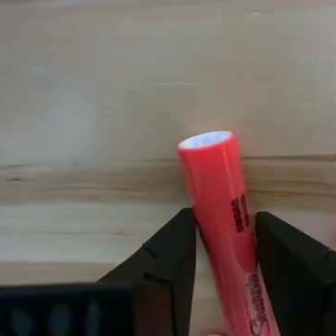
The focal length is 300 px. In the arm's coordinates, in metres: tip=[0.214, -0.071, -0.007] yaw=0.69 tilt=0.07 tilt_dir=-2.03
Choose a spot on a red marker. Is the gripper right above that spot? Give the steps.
Red marker: pixel (219, 200)
Where the gripper would land: (230, 223)
Error right in the image ~ -0.004 m
Error up in the image ~ 0.015 m
Image right, in the arm's axes = (cos(yaw), sin(yaw)) = (cos(0.69), sin(0.69)) = (0.771, 0.637)
Image up, in the arm's axes = (-sin(yaw), cos(yaw)) = (-0.637, 0.771)
Move = error right * image right + error up * image up = -0.004 * (0.771, 0.637) + 0.015 * (-0.637, 0.771) = (-0.013, 0.009) m
Target = tip + move = (0.214, -0.071) + (-0.013, 0.009) = (0.201, -0.062) m
Distance to move = sqrt((-0.013)**2 + 0.009**2) = 0.016 m
Lined up (within 0.02 m)? 0.016 < 0.02, so yes
